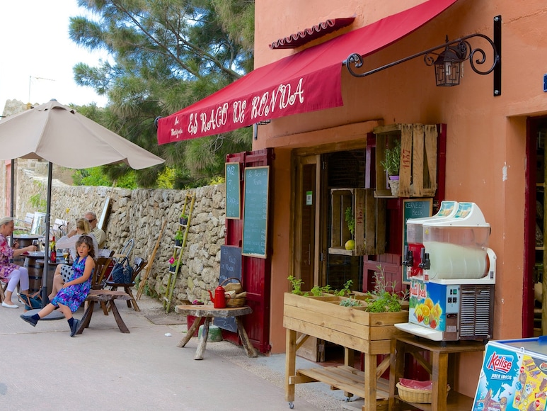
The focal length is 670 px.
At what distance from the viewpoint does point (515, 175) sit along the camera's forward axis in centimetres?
450

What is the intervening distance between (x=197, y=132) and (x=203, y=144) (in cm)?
482

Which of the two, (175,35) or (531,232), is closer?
(531,232)

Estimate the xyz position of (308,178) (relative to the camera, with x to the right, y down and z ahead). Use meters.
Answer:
(0.40, -0.30, 7.63)

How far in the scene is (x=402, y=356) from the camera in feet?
16.1

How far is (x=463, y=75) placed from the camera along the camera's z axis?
491 centimetres

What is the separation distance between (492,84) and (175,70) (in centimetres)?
1005

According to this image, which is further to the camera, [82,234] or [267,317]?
[82,234]

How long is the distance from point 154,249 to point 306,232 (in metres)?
4.52

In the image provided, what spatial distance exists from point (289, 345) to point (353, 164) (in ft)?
9.21

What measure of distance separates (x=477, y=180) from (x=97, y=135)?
6188 mm

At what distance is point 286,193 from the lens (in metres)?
7.60

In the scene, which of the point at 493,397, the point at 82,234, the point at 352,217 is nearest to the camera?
the point at 493,397

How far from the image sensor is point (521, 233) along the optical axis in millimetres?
4511

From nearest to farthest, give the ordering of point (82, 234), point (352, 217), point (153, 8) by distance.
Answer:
point (352, 217), point (82, 234), point (153, 8)

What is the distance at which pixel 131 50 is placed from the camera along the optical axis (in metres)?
13.6

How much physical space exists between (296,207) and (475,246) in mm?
3357

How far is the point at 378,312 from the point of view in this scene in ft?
15.5

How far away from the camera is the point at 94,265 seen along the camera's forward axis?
8.58 meters

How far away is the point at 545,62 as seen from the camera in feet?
13.9

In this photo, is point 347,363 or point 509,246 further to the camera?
point 347,363

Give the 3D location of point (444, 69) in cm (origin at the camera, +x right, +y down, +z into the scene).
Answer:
(119, -94, 467)

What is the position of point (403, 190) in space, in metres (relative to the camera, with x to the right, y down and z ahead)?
(0.96, -0.11, 4.95)
